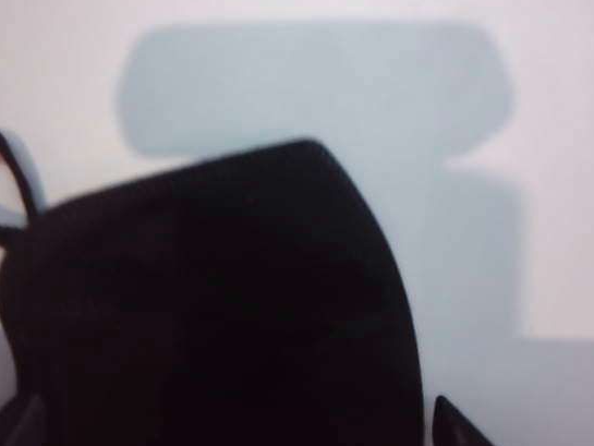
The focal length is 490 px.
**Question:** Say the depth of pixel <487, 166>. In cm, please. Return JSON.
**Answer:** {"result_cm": 10.2}

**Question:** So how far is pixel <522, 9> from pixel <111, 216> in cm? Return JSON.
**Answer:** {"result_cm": 9.2}

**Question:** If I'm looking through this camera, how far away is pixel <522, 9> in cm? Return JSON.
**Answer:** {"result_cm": 10.1}

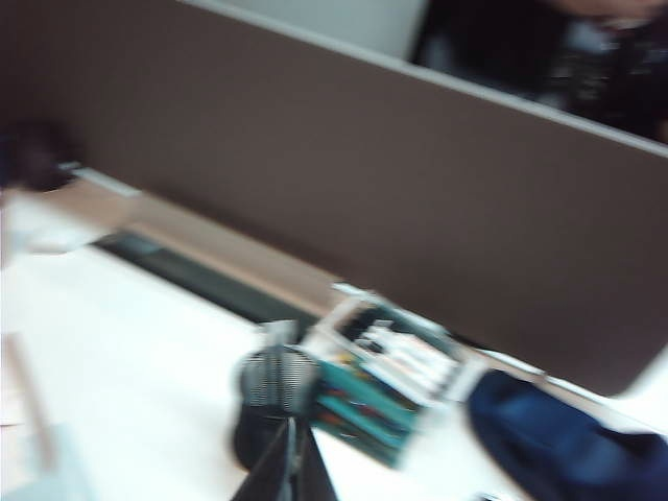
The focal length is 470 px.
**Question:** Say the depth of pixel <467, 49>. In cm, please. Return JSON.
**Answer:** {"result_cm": 110.3}

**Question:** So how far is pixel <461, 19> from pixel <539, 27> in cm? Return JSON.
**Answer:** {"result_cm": 17.1}

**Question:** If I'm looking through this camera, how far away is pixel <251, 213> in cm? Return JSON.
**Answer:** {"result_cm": 72.4}

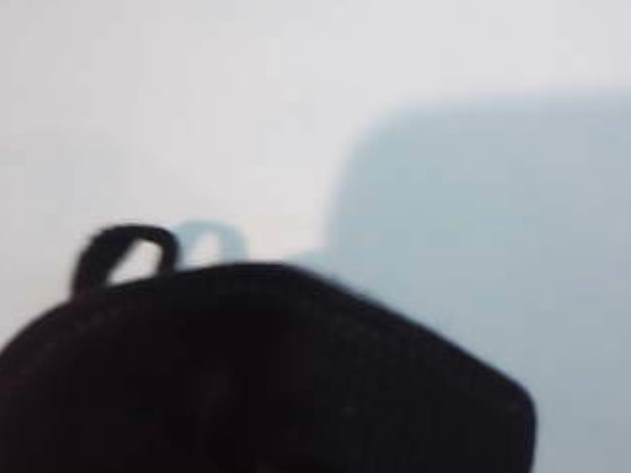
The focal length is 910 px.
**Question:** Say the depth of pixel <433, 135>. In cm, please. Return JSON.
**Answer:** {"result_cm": 13.8}

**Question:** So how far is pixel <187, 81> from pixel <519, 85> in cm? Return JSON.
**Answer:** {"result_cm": 5.2}

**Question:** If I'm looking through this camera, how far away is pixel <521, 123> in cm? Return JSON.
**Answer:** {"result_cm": 13.5}

